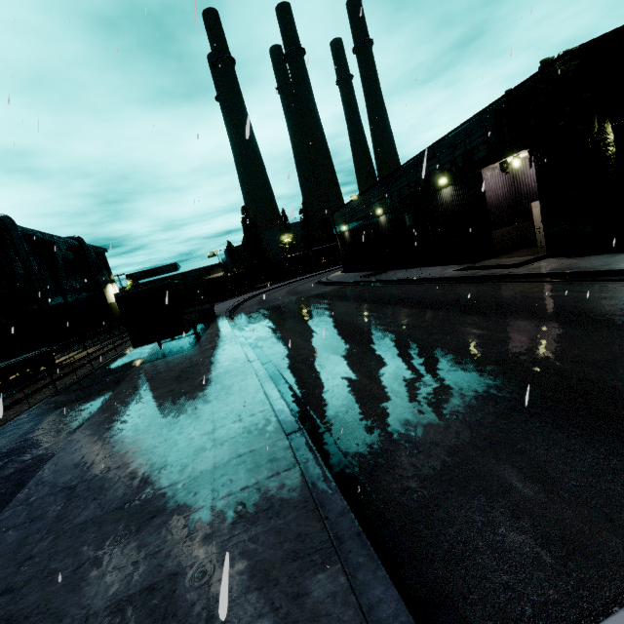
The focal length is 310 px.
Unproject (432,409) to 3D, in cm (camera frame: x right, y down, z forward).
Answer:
(216, 174, 559)

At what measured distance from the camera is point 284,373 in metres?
9.54

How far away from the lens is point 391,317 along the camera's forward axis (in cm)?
1288

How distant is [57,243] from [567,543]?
60.4 meters

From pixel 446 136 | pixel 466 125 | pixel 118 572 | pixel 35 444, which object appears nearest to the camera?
pixel 118 572

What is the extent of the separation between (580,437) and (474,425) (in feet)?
4.13

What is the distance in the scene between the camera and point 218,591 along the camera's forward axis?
3029 mm

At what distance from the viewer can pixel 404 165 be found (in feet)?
76.5

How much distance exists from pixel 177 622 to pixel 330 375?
5925mm

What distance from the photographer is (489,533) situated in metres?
3.15

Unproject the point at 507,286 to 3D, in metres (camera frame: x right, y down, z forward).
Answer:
(8.06, -1.06, 12.86)

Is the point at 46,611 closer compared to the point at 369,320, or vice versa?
the point at 46,611

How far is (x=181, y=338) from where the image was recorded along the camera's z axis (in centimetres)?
2127

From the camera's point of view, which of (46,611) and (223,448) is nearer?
(46,611)

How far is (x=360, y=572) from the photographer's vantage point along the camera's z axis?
9.26 ft

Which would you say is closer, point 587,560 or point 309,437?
point 587,560

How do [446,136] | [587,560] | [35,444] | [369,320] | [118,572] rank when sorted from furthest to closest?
[446,136] > [369,320] > [35,444] > [118,572] > [587,560]

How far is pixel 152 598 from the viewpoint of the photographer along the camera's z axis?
10.3 ft

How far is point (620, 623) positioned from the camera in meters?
2.28

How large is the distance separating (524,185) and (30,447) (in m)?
24.2

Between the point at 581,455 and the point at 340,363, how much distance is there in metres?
5.90

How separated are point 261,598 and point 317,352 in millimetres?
8074

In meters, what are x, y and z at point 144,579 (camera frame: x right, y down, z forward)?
(-1.81, 2.90, 3.38)
